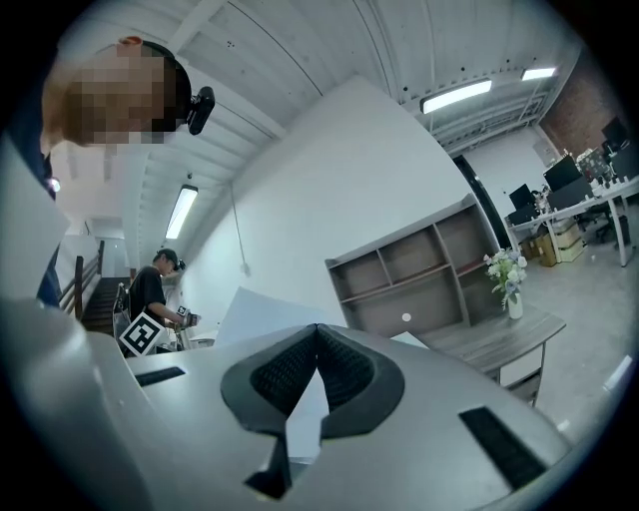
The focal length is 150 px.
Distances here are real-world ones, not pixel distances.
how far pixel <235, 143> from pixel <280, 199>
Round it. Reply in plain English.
approx 3 feet

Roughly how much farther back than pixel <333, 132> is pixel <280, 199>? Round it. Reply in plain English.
Roughly 1 foot farther from the camera.

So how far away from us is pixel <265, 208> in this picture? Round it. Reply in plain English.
5 feet, roughly.

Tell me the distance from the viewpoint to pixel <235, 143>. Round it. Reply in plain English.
4 feet from the camera.

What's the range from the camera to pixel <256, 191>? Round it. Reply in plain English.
5 feet from the camera.

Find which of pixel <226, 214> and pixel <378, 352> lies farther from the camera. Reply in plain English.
It would be pixel <226, 214>.

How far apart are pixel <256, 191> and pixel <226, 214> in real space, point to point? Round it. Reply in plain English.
Around 2 feet, point to point.

